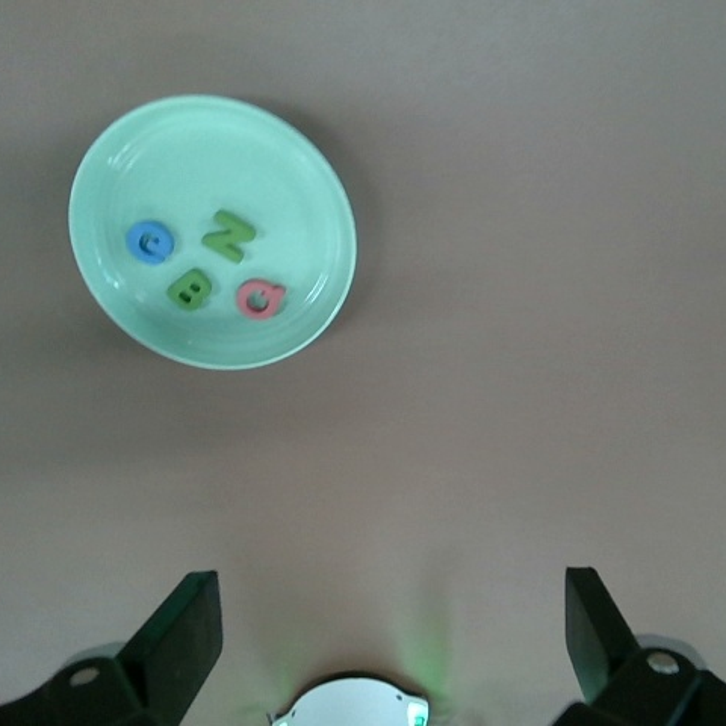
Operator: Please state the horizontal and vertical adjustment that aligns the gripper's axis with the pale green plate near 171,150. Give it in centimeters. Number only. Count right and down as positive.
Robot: (-16.9, -18.1)
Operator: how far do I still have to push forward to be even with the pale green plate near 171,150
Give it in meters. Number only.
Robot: 0.268
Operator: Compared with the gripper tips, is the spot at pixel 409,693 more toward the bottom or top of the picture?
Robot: bottom
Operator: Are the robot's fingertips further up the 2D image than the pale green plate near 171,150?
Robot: no
